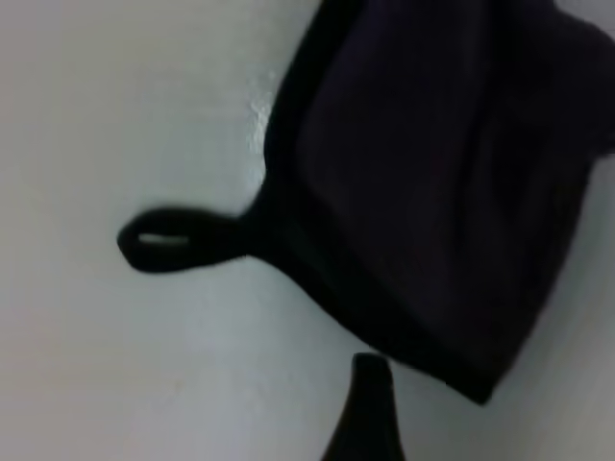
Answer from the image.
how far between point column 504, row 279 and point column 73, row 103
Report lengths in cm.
15 cm
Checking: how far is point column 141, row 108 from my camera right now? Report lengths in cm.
19 cm
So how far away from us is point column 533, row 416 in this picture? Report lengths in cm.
21 cm
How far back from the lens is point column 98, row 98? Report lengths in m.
0.18 m
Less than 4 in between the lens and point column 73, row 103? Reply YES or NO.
NO
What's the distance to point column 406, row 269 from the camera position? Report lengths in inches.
7 in
